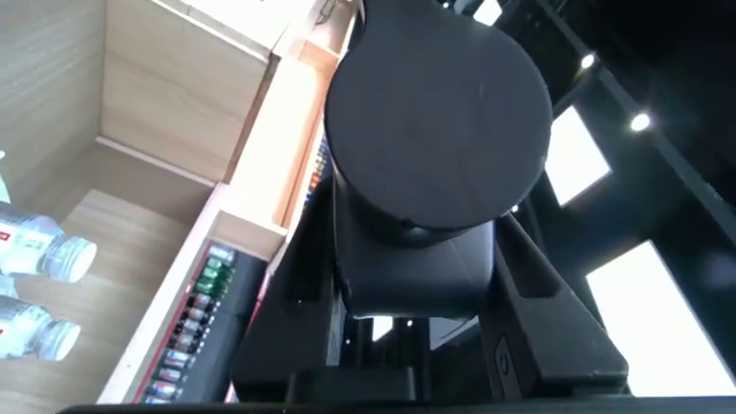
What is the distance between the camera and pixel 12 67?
0.443 meters

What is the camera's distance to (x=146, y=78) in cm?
64.1

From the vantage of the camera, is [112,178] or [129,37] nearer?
[129,37]

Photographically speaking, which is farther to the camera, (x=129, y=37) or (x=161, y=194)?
(x=161, y=194)

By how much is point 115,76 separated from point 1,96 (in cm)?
21.3

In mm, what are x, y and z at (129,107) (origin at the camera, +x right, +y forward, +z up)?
(-434, 677, 176)

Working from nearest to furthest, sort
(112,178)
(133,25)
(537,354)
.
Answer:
(537,354) → (133,25) → (112,178)

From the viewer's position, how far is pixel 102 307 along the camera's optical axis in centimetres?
65.3

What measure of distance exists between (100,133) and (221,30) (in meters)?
0.340

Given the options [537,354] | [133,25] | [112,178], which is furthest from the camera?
[112,178]

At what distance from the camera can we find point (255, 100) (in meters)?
0.658

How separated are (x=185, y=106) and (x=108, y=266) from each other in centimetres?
33.9

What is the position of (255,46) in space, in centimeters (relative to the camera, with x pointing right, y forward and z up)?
(-18.1, 60.7, 25.7)

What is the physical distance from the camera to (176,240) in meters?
0.802

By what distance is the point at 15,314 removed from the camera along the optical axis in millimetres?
367

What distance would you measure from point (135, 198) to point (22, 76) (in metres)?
0.364

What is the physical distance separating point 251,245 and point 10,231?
0.586 meters

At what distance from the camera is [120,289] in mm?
686

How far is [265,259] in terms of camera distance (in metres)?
0.908

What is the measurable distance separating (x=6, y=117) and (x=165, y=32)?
245 millimetres

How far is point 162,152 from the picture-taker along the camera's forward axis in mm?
733

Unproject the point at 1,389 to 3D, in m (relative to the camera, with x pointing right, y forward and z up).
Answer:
(-0.516, 0.522, -0.263)
